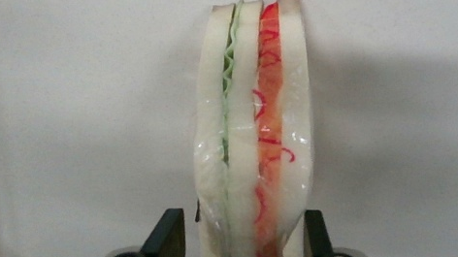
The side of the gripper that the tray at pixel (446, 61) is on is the right.
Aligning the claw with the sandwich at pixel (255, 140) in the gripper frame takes 5 millimeters to the right and 41 millimeters up.
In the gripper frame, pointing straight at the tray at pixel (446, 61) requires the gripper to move up.
